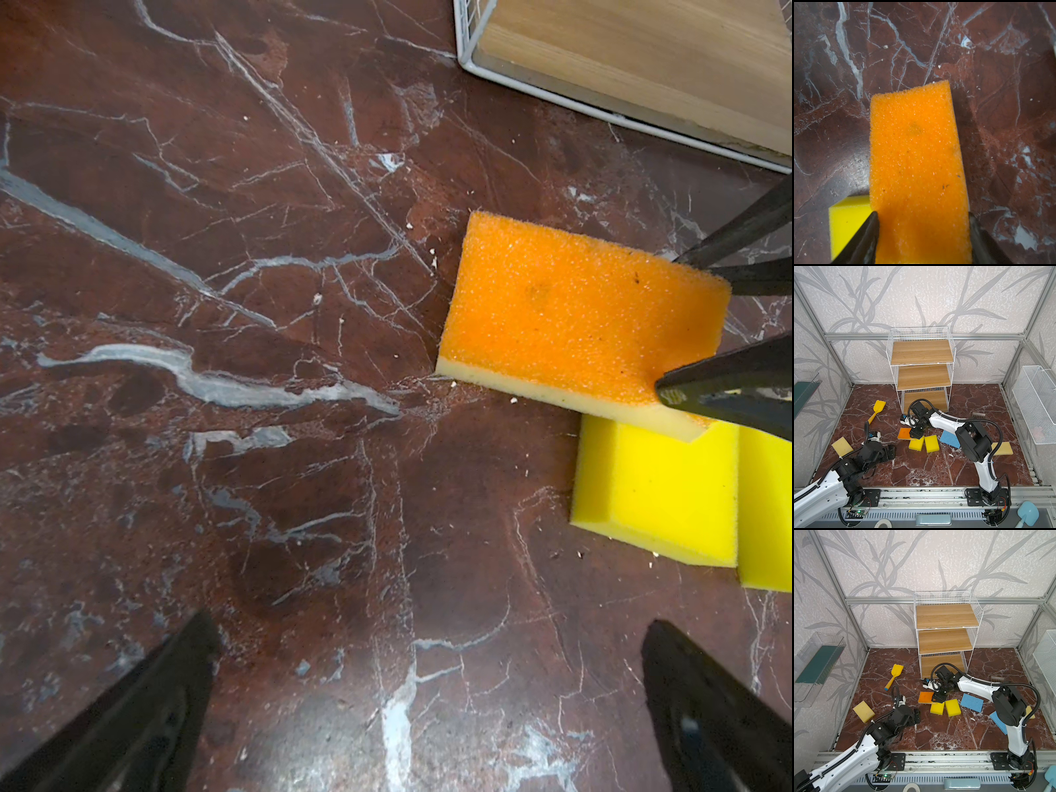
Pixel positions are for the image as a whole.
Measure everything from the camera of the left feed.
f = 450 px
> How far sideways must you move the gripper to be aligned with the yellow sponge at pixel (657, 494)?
right 102 millimetres
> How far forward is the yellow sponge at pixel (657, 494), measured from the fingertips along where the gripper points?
~91 millimetres
